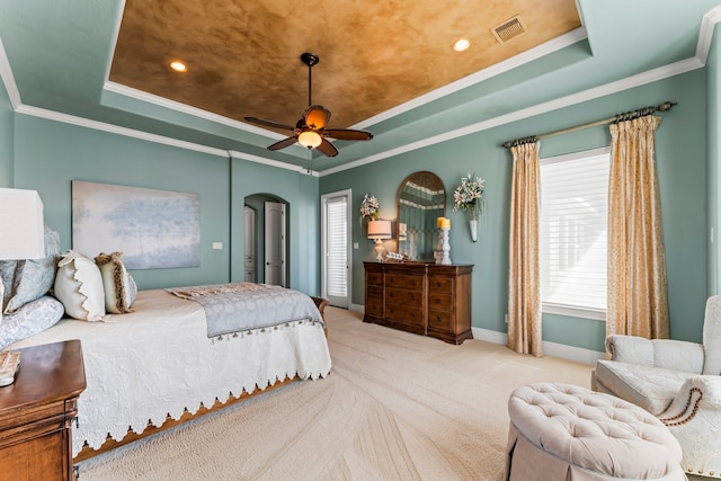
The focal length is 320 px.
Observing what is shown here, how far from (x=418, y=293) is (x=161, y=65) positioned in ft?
13.3

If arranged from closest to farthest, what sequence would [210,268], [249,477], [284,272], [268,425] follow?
[249,477], [268,425], [210,268], [284,272]

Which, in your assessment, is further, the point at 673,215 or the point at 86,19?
the point at 673,215

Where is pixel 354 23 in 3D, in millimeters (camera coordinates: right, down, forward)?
(-54, -1895, 2754)

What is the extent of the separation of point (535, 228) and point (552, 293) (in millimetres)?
798

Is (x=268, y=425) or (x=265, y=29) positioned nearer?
(x=268, y=425)

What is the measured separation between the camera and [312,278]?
6.84m

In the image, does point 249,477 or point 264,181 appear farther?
point 264,181

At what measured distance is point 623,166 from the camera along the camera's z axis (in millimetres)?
3125

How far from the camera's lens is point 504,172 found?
4.07 meters

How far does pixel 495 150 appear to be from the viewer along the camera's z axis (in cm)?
414

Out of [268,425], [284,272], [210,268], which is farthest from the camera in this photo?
[284,272]

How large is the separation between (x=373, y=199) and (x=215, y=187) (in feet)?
8.81

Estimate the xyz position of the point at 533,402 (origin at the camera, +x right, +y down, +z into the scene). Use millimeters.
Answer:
(885, 830, 1617)

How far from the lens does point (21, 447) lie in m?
0.99

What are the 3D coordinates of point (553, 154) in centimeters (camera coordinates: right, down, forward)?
(223, -99, 365)

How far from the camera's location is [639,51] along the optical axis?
8.93 feet

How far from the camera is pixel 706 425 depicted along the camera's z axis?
1.52 meters

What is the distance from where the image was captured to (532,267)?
3689 millimetres

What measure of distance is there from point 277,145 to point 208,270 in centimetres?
265

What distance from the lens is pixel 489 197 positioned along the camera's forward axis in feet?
13.8

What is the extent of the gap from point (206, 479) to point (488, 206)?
3970mm

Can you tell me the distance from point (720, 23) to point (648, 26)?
1.40 ft
